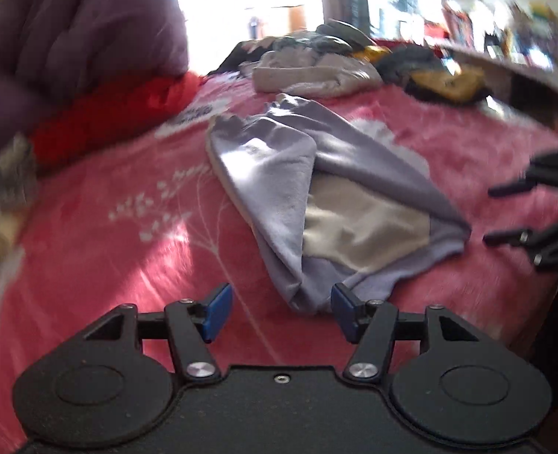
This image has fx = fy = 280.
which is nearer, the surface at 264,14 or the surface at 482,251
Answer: The surface at 482,251 is closest.
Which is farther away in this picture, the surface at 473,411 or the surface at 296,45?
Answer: Farther: the surface at 296,45
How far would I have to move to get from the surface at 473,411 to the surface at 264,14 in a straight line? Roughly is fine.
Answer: My estimate is 384 cm.
